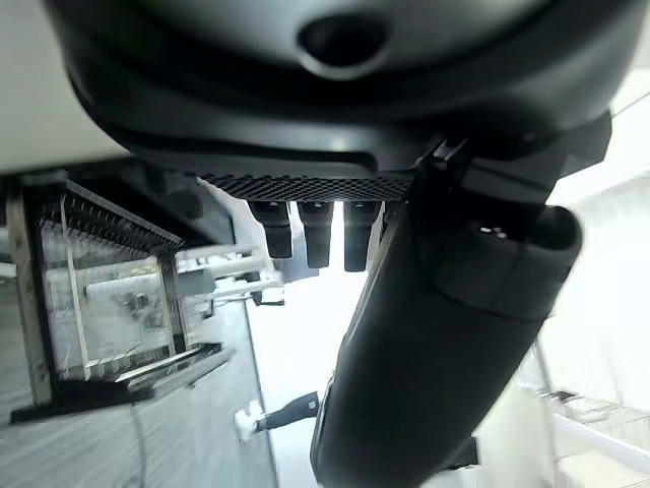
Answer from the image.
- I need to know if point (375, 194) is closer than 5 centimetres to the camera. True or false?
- false
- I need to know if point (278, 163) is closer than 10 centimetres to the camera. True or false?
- true
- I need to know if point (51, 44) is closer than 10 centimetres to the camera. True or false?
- false
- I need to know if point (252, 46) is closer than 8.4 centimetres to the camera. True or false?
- true
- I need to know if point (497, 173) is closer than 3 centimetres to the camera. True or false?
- false
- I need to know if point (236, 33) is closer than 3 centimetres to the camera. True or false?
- false
